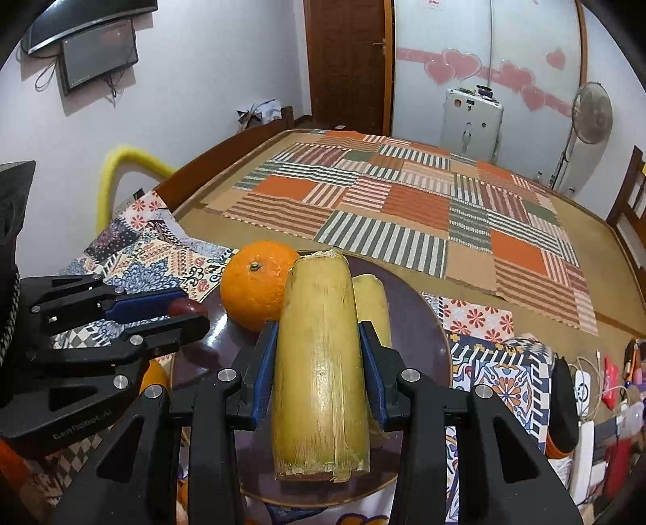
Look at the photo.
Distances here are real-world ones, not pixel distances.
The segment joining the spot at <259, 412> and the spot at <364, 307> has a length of 98 mm.
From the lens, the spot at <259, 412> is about 69 mm away.
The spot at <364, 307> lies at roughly 152 mm from the camera.
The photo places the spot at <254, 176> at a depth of 790 mm.
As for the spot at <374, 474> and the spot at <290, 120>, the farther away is the spot at <290, 120>.
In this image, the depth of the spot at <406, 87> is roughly 1370 mm.
